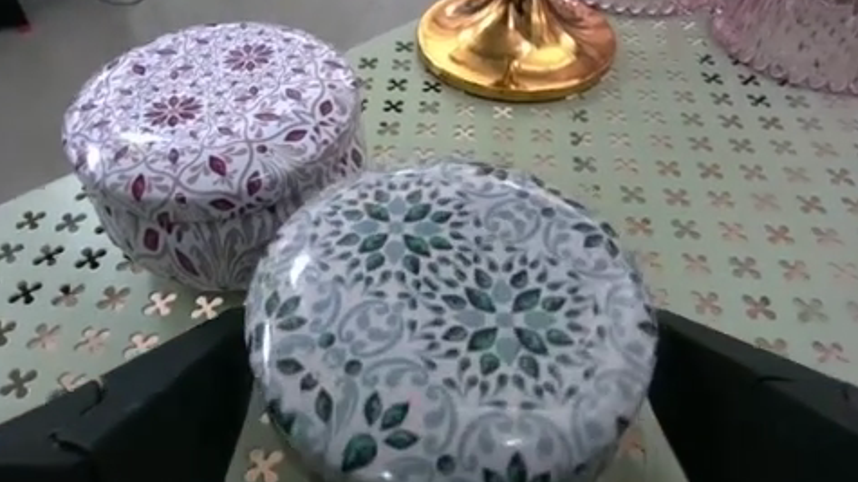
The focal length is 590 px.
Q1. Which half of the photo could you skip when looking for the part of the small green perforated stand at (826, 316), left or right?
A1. left

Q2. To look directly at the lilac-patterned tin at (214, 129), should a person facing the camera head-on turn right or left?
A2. right

